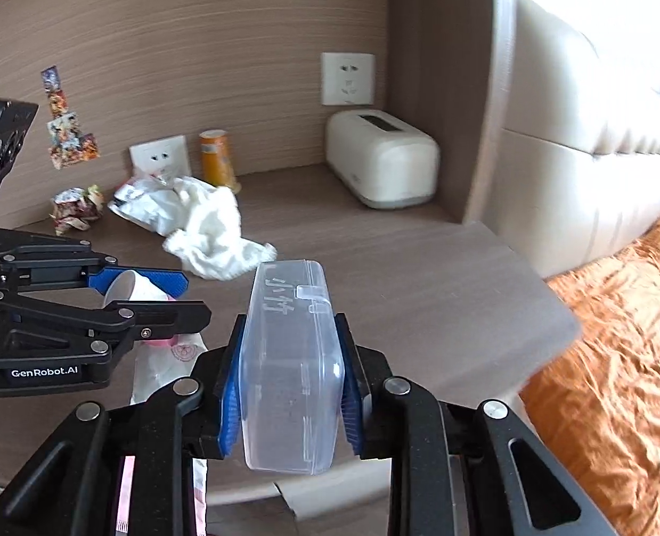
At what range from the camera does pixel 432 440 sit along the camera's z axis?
0.199ft

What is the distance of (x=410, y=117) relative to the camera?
44.4cm

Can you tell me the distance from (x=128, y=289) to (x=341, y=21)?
1.533 feet

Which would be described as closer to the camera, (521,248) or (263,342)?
(263,342)

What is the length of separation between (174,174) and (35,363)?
43.1 cm

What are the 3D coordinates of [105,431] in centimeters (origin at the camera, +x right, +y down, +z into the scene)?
(-5.2, 4.1, 5.7)

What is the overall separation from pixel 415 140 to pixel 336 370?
356mm

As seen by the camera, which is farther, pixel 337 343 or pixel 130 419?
pixel 337 343

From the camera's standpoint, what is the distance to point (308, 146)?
1.653 feet

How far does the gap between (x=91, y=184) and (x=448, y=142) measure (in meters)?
0.532

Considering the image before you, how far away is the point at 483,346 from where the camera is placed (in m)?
0.260

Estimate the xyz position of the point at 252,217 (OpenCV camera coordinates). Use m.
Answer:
(-0.098, -0.063, 0.401)

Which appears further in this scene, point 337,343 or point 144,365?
point 144,365

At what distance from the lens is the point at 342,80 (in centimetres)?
44.4

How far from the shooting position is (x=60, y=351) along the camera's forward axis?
0.084 metres

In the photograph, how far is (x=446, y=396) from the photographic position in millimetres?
226

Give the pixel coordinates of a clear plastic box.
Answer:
[290, 365]

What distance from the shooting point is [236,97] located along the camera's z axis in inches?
16.27
